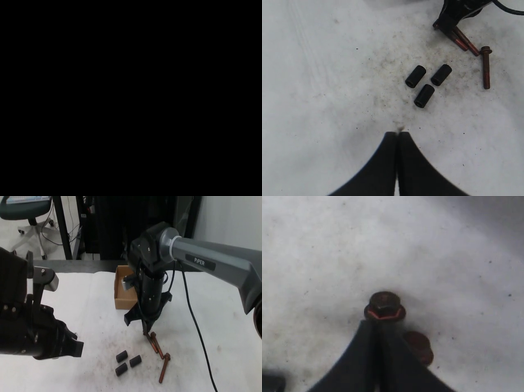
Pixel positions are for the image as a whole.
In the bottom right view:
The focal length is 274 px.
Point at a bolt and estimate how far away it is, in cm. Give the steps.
Location: (385, 306)
Endpoints: (368, 304), (404, 308)
Span in the image = √((404 - 368)² + (308 - 304)²) = 36 px
Real span ≈ 1.9 cm
Depth = focal length × real span / span in the image = 274 × 1.9 / 36 = 14.5 cm
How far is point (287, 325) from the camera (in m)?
0.152
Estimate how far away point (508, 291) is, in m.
0.144
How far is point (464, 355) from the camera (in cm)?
15.7
